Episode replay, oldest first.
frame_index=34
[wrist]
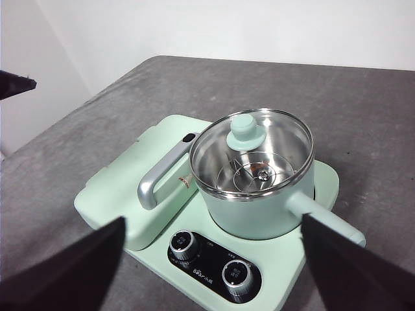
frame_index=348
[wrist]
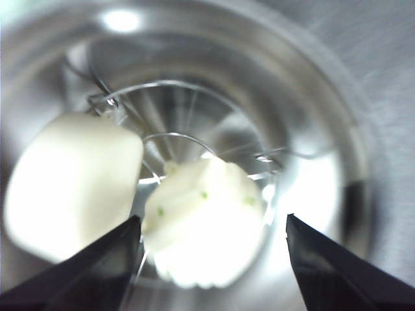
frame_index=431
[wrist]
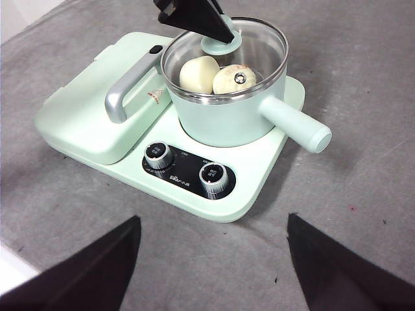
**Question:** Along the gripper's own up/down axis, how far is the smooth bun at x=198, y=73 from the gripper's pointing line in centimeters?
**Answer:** 3.3 cm up.

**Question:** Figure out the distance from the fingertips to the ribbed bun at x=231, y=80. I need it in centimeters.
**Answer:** ~25.2 cm.

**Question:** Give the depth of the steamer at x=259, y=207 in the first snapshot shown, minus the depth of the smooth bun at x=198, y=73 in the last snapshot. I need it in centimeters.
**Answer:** -5.7 cm.

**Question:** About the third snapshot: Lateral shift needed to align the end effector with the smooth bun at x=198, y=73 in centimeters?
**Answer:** 1.9 cm left.

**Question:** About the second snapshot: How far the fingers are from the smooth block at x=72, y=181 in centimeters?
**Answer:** ~5.8 cm.

